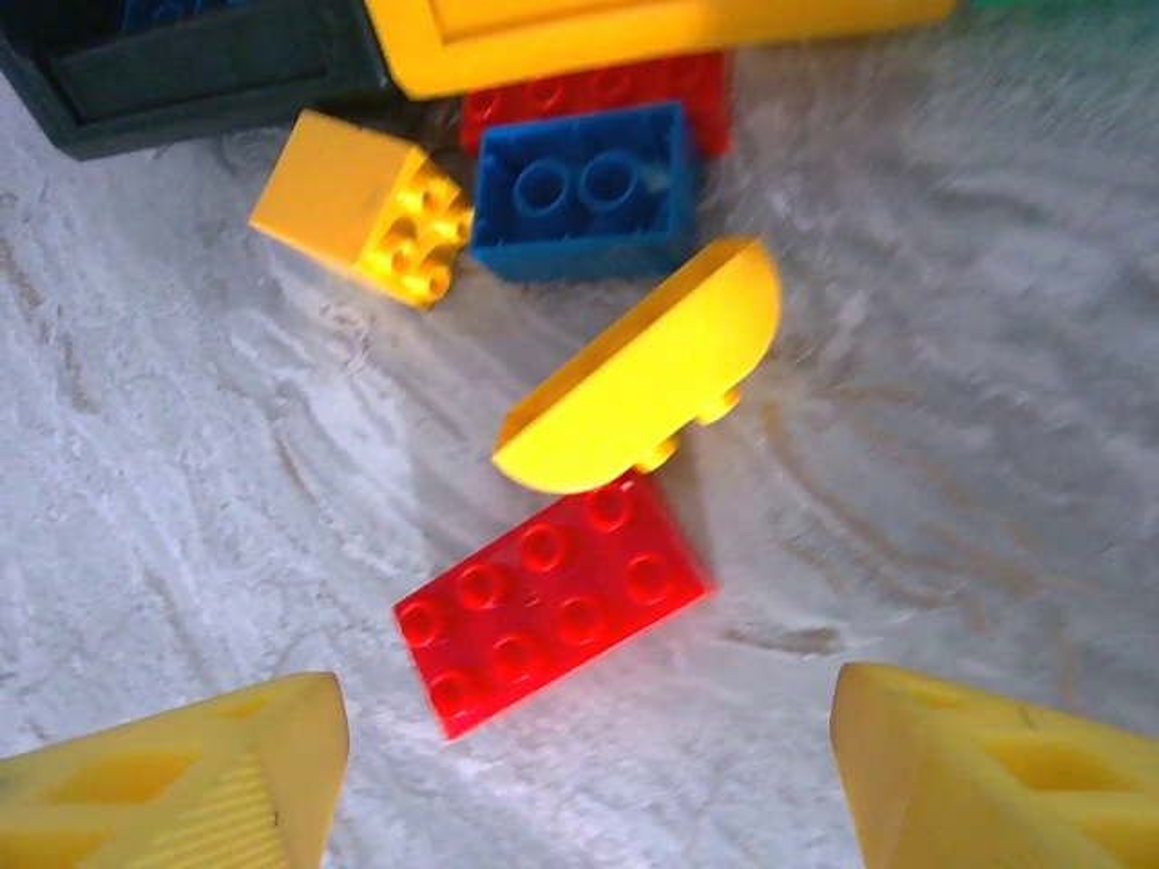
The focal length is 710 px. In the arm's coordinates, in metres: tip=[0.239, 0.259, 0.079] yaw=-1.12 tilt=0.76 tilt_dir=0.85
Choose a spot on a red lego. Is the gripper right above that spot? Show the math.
Red lego: pixel (602, 565)
Going straight down, the gripper lands at: (692, 665)
Error right in the picture ≈ -0.012 m
Error up in the picture ≈ 0.020 m
Picture right, in the arm's axes = (cos(yaw), sin(yaw)) = (cos(-1.12), sin(-1.12)) = (0.436, -0.900)
Picture up, in the arm's axes = (-sin(yaw), cos(yaw)) = (0.900, 0.436)
Move = error right × picture right + error up × picture up = -0.012 × (0.436, -0.900) + 0.020 × (0.900, 0.436) = (0.013, 0.020) m
Goal = tip + move = (0.239, 0.259) + (0.013, 0.020) = (0.252, 0.279) m
Distance to move = √(0.013² + 0.020²) = 0.024 m
Lined up (within 0.02 m)? 0.024 ≥ 0.02, so no
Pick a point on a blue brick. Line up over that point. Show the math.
Blue brick: pixel (585, 198)
Going straight down, the gripper lands at: (692, 665)
Error right in the picture ≈ -0.012 m
Error up in the picture ≈ 0.100 m
Picture right, in the arm's axes = (cos(yaw), sin(yaw)) = (cos(-1.12), sin(-1.12)) = (0.436, -0.900)
Picture up, in the arm's axes = (-sin(yaw), cos(yaw)) = (0.900, 0.436)
Move = error right × picture right + error up × picture up = -0.012 × (0.436, -0.900) + 0.100 × (0.900, 0.436) = (0.085, 0.054) m
Goal = tip + move = (0.239, 0.259) + (0.085, 0.054) = (0.324, 0.313) m
Distance to move = √(0.085² + 0.054²) = 0.101 m
Already lined up (within 0.02 m)? 0.101 ≥ 0.02, so no
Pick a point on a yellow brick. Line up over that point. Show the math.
Yellow brick: pixel (355, 198)
Going straight down, the gripper lands at: (692, 665)
Error right in the picture ≈ -0.065 m
Error up in the picture ≈ 0.107 m
Picture right, in the arm's axes = (cos(yaw), sin(yaw)) = (cos(-1.12), sin(-1.12)) = (0.436, -0.900)
Picture up, in the arm's axes = (-sin(yaw), cos(yaw)) = (0.900, 0.436)
Move = error right × picture right + error up × picture up = -0.065 × (0.436, -0.900) + 0.107 × (0.900, 0.436) = (0.068, 0.105) m
Goal = tip + move = (0.239, 0.259) + (0.068, 0.105) = (0.307, 0.364) m
Distance to move = √(0.068² + 0.105²) = 0.125 m
Already lined up (within 0.02 m)? 0.125 ≥ 0.02, so no
